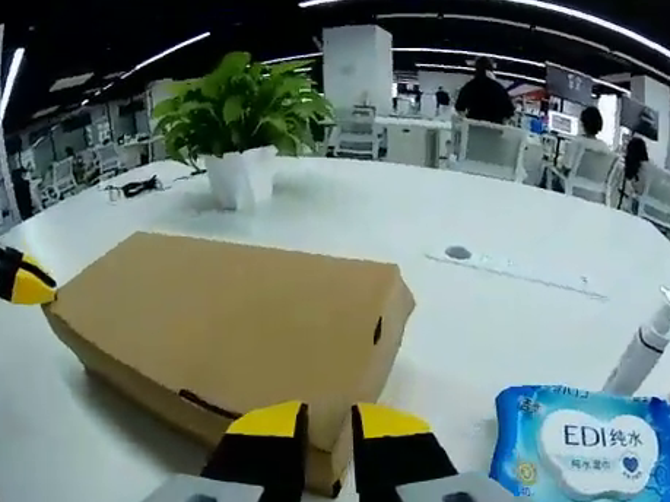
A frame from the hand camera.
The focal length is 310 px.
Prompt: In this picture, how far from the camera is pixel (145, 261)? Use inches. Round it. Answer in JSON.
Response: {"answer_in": 9}

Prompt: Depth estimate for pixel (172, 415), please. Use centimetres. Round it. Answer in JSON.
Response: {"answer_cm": 15}

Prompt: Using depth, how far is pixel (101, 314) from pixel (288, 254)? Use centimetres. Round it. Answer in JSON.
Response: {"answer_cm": 16}

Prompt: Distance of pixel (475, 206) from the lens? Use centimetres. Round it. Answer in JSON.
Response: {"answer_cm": 62}

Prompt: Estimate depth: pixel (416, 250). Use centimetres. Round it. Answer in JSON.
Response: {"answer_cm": 45}

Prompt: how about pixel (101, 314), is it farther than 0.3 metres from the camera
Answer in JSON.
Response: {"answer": false}

